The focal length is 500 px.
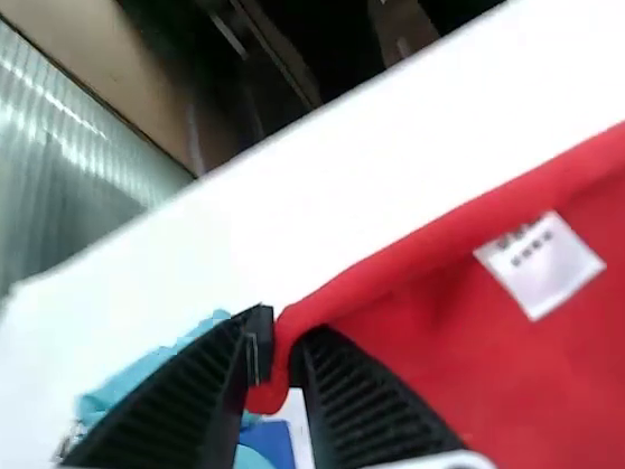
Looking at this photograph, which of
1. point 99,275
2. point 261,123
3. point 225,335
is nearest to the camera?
point 225,335

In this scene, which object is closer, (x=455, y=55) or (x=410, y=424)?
(x=410, y=424)

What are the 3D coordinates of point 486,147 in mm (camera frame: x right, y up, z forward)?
(148, 74, 435)

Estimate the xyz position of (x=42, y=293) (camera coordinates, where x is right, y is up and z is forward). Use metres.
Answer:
(-0.346, -0.076, 0.642)

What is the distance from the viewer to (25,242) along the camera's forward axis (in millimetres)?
864

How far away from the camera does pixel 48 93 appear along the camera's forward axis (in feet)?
3.750

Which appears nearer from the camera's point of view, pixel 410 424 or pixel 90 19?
pixel 410 424

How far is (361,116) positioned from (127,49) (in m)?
1.338

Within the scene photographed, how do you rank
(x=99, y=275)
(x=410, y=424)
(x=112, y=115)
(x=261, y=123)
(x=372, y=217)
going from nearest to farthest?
(x=410, y=424) → (x=372, y=217) → (x=99, y=275) → (x=112, y=115) → (x=261, y=123)

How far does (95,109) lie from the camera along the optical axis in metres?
1.283

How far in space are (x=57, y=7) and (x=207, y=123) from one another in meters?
0.633

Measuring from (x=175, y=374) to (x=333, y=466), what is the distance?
0.038 m

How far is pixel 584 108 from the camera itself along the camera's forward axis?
411 mm

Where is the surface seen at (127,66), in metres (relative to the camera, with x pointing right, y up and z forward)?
(-0.564, 0.511, 1.549)

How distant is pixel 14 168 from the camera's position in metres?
0.936

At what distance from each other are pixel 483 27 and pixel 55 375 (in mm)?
578

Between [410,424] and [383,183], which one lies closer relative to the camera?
[410,424]

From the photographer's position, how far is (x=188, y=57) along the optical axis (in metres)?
2.083

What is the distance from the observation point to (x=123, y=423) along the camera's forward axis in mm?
86

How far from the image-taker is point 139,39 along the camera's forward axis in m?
1.729

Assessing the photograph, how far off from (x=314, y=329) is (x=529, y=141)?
354 mm

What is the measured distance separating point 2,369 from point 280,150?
1.407 ft

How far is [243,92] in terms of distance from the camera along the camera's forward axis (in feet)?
6.862
